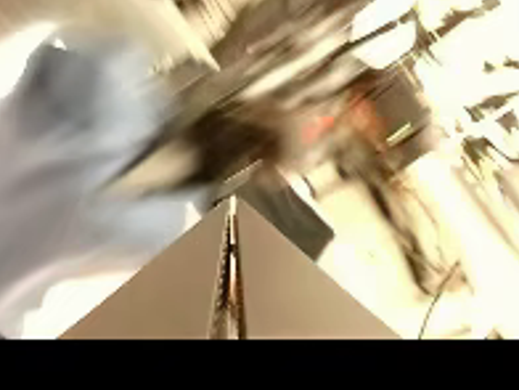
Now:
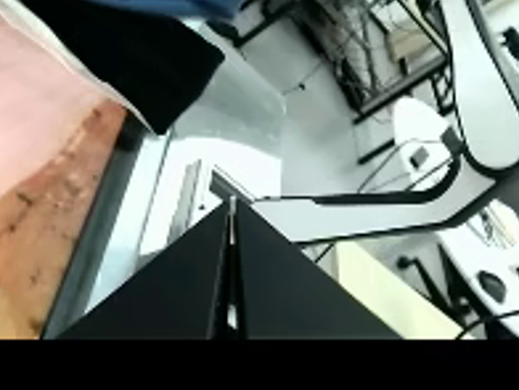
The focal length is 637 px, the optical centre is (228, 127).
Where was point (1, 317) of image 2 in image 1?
out of view
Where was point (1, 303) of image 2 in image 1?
out of view
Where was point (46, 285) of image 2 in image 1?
out of view
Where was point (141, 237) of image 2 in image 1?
out of view
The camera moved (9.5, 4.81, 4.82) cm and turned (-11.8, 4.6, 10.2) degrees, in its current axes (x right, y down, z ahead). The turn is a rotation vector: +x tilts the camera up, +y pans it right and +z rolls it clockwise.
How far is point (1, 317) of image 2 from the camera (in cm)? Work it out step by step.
Match in image 1: out of view, so can't triangulate
Depth ~ 56.4 cm
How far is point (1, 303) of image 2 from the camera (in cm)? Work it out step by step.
Match in image 1: out of view, so can't triangulate
Depth ~ 57.1 cm
